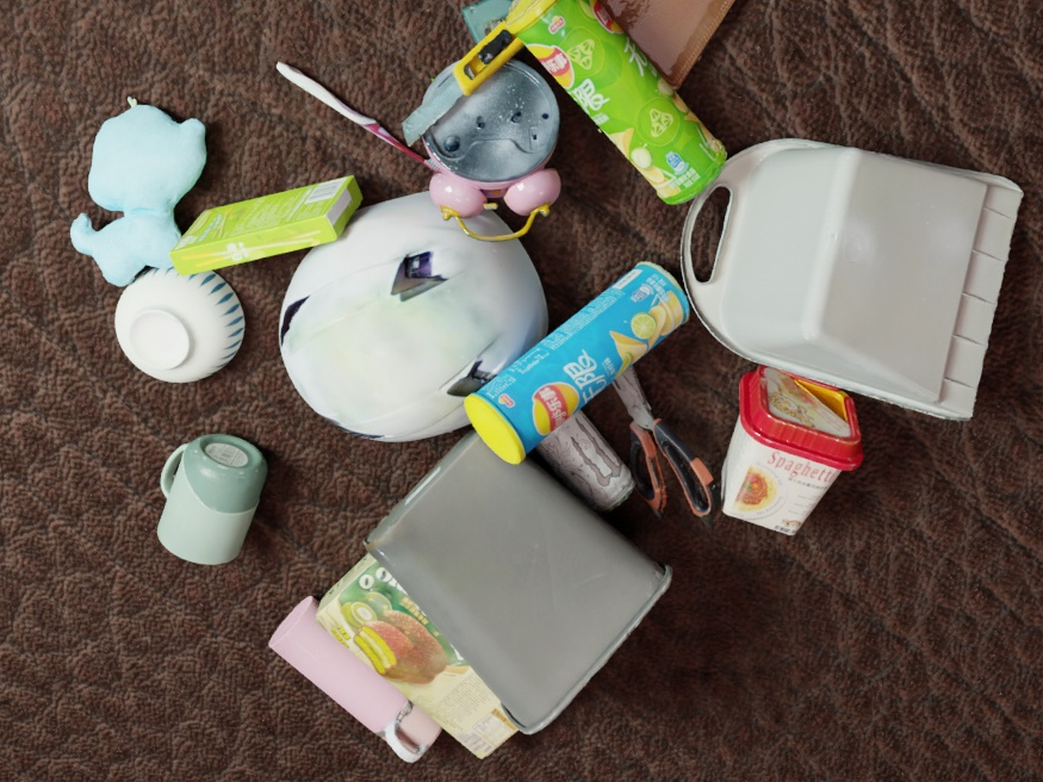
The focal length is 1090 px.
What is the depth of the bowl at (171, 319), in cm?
103.0
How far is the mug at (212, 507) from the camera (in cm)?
108.2
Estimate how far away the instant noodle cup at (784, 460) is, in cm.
102.7
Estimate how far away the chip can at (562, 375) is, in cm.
95.7
